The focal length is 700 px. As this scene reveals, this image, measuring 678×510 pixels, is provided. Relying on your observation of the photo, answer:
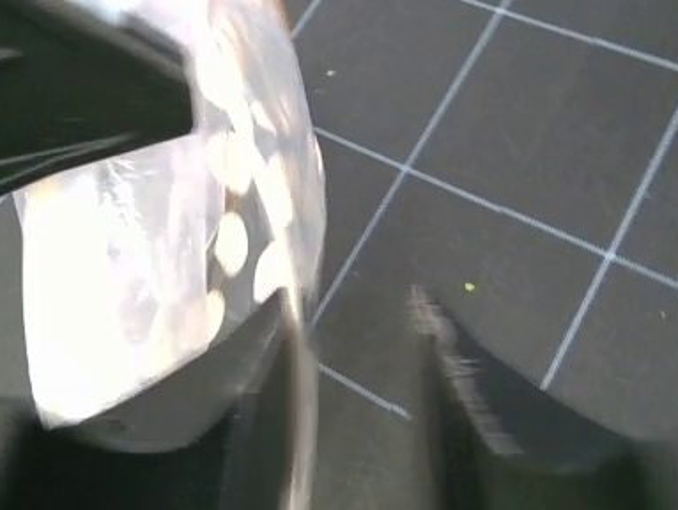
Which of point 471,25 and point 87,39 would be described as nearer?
point 87,39

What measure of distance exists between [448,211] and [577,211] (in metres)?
0.061

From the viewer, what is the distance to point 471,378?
0.096 meters

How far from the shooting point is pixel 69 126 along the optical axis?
12.9 cm

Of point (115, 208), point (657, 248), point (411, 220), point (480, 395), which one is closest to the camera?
point (480, 395)

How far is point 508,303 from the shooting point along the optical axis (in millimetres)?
318

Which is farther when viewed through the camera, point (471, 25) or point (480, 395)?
point (471, 25)

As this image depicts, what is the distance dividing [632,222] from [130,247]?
24.6 cm

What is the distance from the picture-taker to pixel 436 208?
343 millimetres

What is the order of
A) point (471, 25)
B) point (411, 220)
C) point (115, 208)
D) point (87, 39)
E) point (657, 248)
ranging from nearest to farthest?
point (87, 39), point (115, 208), point (657, 248), point (411, 220), point (471, 25)

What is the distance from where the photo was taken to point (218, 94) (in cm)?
15.7

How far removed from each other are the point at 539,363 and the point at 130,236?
21.0 centimetres

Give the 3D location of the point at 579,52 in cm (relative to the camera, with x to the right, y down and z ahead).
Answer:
(12.6, -10.6, 35.3)

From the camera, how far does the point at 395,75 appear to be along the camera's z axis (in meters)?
0.376

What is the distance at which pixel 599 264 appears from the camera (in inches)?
12.37

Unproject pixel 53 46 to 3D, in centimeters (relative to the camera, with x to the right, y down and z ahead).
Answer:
(-4.9, -3.6, 11.9)

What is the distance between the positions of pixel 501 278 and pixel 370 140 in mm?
102

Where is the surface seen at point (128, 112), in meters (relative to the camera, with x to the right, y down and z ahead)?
(-0.040, -0.027, 0.133)

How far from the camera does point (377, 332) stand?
1.077ft

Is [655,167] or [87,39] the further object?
[655,167]

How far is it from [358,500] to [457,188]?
0.503ft

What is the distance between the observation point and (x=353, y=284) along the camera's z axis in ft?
1.114

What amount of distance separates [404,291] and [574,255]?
8.1 centimetres
